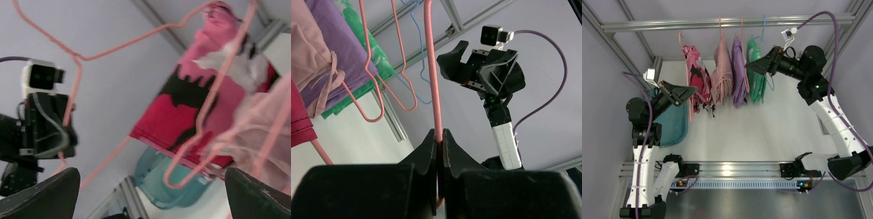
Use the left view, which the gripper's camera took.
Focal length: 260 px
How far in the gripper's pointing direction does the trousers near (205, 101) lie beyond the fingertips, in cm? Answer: 21.4 cm.
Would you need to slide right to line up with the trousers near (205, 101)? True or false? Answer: True.
